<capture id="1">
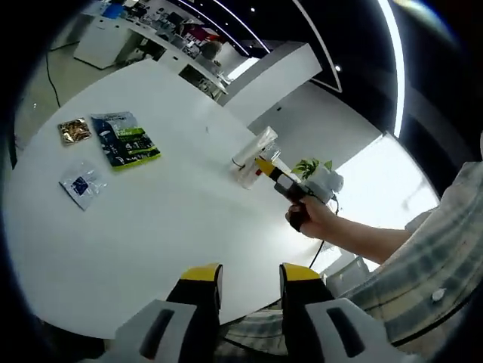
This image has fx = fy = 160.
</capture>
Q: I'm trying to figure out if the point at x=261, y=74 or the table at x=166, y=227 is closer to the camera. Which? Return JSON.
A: {"estimate": "table at x=166, y=227"}
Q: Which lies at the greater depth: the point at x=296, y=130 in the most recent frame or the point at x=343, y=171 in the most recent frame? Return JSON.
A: {"estimate": "point at x=296, y=130 in the most recent frame"}
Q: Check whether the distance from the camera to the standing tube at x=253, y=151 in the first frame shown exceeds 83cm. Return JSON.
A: {"estimate": false}
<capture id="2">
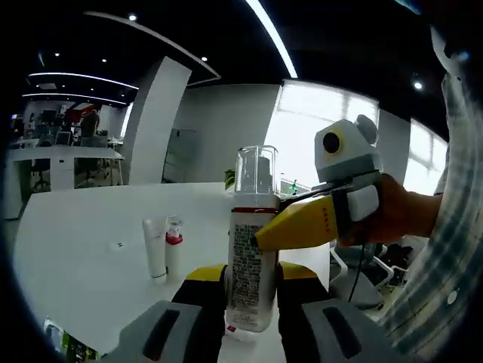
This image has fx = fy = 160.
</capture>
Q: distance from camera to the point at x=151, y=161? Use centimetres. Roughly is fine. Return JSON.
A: {"estimate_cm": 239}
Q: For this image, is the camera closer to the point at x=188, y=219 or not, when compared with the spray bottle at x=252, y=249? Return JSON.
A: {"estimate": false}
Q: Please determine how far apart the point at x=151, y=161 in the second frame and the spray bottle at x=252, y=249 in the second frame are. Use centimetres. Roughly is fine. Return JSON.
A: {"estimate_cm": 292}
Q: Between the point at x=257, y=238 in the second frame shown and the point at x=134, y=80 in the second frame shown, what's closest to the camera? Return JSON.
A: {"estimate": "point at x=257, y=238 in the second frame shown"}
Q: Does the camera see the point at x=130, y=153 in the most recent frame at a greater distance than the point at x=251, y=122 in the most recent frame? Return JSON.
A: {"estimate": false}
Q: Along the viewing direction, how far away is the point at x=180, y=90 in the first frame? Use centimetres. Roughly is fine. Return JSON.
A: {"estimate_cm": 59}
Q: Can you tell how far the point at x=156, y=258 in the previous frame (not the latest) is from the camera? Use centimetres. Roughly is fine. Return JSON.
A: {"estimate_cm": 17}
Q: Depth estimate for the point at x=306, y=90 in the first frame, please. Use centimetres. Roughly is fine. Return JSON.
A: {"estimate_cm": 302}
